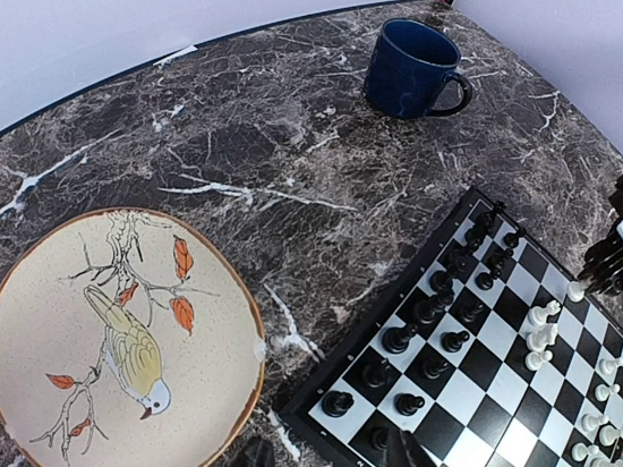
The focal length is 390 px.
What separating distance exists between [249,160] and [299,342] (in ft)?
0.555

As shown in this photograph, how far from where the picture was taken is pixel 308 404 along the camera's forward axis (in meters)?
0.234

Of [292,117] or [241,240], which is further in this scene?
[292,117]

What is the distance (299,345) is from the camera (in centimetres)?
26.9

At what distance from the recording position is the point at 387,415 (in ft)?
0.778

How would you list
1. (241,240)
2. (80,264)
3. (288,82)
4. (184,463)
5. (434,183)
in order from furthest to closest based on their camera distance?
1. (288,82)
2. (434,183)
3. (241,240)
4. (80,264)
5. (184,463)

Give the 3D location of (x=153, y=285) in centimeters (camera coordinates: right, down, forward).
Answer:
(-11.3, 3.6, 26.1)

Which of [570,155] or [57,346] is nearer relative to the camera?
[57,346]

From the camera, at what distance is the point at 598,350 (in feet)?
0.955

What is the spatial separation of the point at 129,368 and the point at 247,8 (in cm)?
45.3

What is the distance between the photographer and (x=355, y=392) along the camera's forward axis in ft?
0.794

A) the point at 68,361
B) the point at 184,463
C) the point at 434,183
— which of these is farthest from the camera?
the point at 434,183

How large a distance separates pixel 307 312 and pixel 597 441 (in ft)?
0.942

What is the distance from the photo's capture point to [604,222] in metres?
0.410

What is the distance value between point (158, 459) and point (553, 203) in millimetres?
469

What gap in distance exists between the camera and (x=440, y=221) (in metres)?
0.352

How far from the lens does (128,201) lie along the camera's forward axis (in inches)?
11.89

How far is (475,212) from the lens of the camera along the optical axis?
343 mm

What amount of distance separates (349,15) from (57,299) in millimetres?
534

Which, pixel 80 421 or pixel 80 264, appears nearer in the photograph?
pixel 80 421

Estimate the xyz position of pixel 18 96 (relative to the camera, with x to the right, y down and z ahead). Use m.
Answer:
(-0.319, -0.150, 0.323)

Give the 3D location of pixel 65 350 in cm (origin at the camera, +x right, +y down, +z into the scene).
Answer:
(-17.0, 7.9, 22.2)

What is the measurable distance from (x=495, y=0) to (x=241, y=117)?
62.2 cm
